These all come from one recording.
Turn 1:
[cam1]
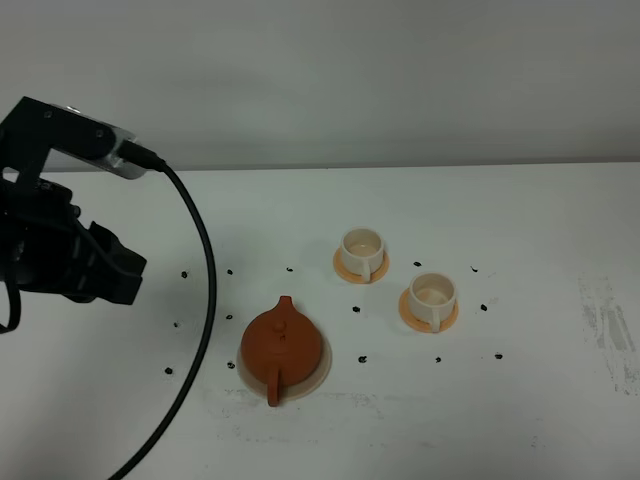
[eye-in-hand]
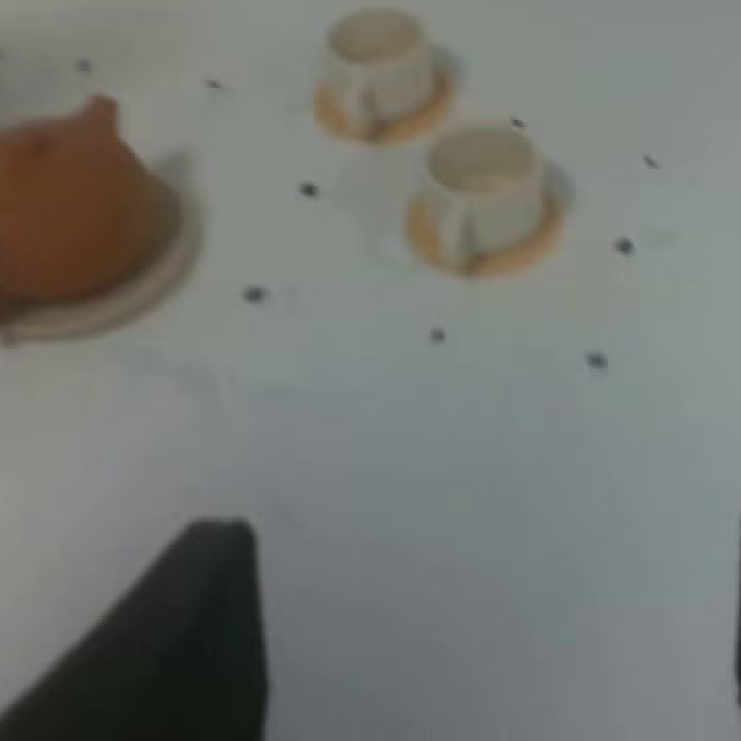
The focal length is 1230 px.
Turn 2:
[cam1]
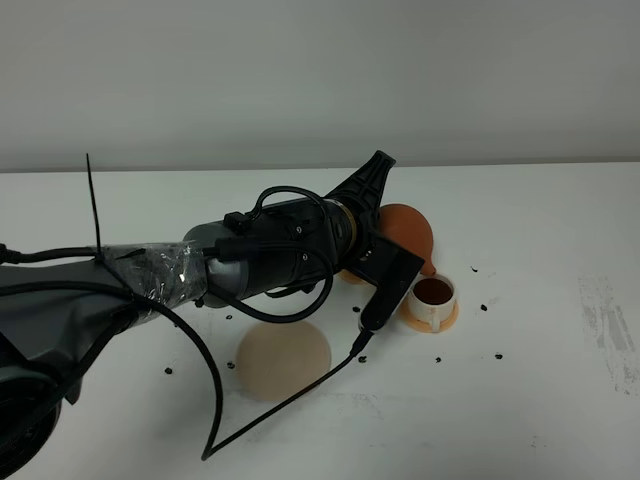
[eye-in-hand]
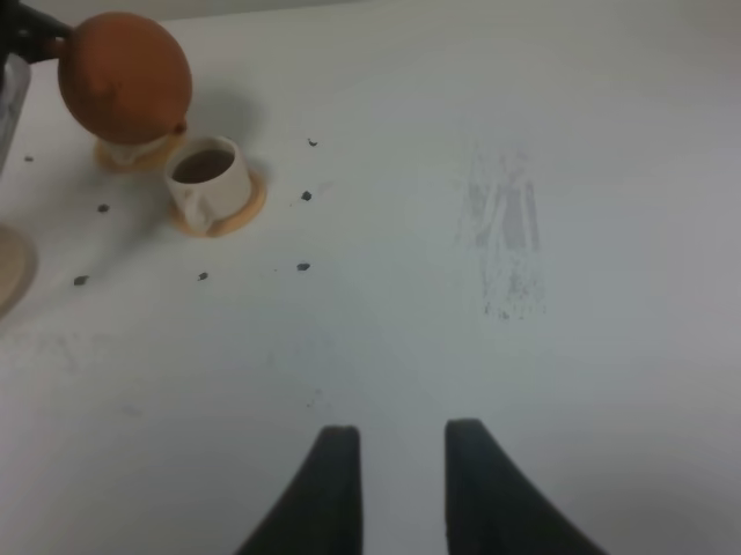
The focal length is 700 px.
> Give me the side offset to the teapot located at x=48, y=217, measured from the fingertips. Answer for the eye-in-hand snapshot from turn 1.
The left/right gap between the gripper fingers and the teapot located at x=48, y=217 measures 7 in left.
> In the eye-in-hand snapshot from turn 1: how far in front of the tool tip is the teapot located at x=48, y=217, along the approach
Along where the gripper points, the separation between its tips and the teapot located at x=48, y=217 is 15 in.
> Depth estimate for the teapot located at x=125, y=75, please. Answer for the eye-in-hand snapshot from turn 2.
Seen from the camera, the teapot located at x=125, y=75 lies at a depth of 17 in.
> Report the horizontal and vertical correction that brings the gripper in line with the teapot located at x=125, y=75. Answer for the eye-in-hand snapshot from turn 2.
To line the gripper up with the teapot located at x=125, y=75, it should move 6 in left and 1 in up.
